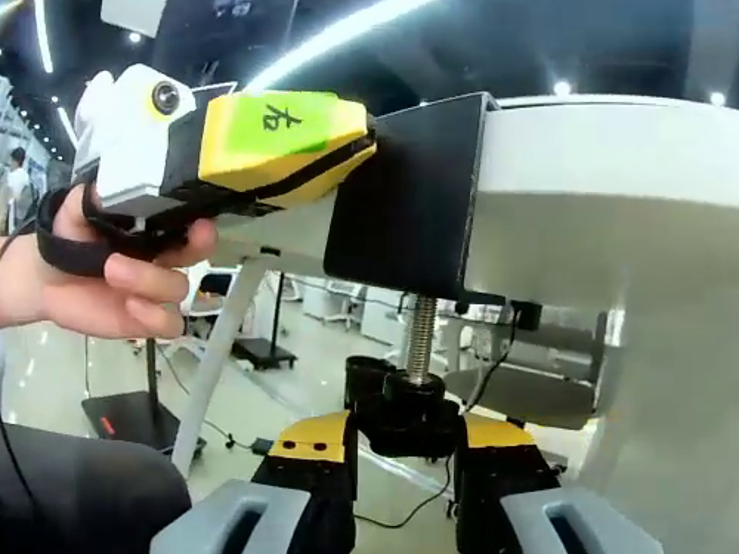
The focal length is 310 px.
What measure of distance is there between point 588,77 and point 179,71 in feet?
10.394

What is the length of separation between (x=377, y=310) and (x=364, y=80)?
101.44 inches

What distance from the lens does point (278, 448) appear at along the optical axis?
79 mm

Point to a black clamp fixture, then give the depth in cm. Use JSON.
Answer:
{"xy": [411, 197], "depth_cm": 7.8}

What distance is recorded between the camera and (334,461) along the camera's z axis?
0.245 feet

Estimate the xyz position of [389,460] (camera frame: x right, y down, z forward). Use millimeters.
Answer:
(55, 703, 1048)

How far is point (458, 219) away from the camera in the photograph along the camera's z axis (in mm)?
68

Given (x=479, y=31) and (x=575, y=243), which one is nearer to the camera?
(x=575, y=243)

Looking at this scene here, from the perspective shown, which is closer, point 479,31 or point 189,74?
point 189,74

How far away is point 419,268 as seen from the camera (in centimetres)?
7.4

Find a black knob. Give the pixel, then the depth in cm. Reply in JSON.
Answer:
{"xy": [404, 411], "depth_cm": 9.7}

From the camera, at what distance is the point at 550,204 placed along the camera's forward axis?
0.064 m

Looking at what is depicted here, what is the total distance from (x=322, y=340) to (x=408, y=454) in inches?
108.35

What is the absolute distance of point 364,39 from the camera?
2.399 metres

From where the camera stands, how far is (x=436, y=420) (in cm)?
9.4

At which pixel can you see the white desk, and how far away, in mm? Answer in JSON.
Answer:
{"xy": [661, 189], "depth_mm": 40}

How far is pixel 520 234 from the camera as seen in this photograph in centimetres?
9.3

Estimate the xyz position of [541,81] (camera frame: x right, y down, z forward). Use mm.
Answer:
(1628, -1929, 2273)

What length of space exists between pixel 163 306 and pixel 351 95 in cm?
397.2
